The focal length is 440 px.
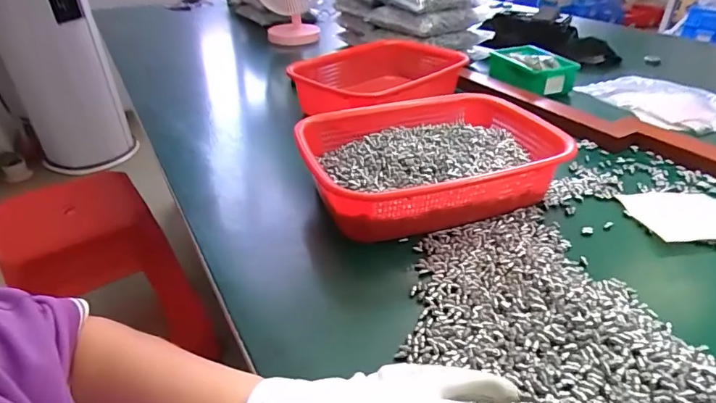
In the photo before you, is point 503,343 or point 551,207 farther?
point 551,207

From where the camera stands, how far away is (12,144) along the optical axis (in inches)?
80.71

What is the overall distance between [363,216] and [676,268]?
1.000ft

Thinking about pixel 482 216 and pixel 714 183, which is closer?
pixel 482 216

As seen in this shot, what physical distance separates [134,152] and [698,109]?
230.9cm

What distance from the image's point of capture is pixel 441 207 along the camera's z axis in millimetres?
439

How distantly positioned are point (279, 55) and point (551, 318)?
971 millimetres

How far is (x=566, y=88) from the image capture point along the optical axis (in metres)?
0.803

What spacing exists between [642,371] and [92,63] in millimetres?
2016

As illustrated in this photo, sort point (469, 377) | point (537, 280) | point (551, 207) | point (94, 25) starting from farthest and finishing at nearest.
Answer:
point (94, 25)
point (551, 207)
point (537, 280)
point (469, 377)

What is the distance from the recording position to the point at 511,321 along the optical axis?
0.350m

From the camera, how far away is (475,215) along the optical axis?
0.467m

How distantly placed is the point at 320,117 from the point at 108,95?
64.23 inches

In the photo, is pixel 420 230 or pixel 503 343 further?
pixel 420 230

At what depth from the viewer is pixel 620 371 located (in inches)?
12.20

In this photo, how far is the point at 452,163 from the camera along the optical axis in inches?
19.39

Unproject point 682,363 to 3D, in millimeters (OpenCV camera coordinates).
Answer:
(229, 114, 311)

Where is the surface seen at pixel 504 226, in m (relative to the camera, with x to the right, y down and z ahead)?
(0.155, 0.026, 0.464)

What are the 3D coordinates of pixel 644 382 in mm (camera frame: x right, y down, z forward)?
(196, 124, 301)

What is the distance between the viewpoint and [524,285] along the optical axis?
0.379 m

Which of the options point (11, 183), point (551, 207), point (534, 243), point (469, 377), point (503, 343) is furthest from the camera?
point (11, 183)

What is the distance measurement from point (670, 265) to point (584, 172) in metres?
0.164

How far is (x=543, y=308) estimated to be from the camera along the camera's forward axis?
354mm
